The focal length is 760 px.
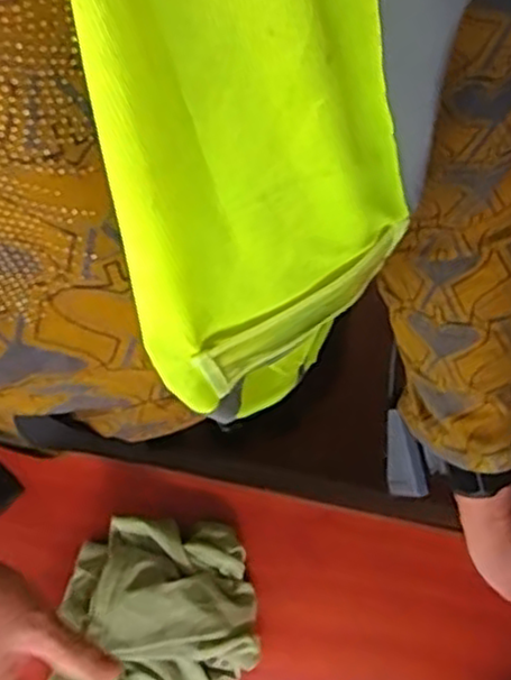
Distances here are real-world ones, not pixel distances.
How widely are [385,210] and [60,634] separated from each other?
0.341 meters

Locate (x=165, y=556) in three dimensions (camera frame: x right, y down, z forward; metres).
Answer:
(-0.063, 0.155, 0.577)

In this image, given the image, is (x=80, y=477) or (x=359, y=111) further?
(x=80, y=477)

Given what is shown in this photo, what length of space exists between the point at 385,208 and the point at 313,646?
396mm

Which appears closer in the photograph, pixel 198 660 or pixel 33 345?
pixel 33 345

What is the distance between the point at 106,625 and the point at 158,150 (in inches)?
17.14

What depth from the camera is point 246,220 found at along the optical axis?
0.879 feet

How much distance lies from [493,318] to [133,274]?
0.222 metres

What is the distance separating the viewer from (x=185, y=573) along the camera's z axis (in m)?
0.568

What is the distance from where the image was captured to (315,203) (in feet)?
0.886

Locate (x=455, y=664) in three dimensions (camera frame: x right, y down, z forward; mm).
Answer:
(146, 234, 554)

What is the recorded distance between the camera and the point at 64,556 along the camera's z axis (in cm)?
60.2

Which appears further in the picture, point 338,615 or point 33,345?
point 338,615

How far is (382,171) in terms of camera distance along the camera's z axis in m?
0.276

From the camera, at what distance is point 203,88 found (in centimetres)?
22.4

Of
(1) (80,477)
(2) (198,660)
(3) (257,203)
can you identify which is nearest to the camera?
(3) (257,203)

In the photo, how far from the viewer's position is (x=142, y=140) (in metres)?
0.219

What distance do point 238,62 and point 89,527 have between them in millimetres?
463

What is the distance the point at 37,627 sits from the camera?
48.3cm

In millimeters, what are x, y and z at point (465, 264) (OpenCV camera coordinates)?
(111, -40, 389)

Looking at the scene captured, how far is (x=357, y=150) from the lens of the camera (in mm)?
259

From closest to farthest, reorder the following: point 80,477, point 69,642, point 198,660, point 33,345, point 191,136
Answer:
point 191,136 < point 33,345 < point 69,642 < point 198,660 < point 80,477
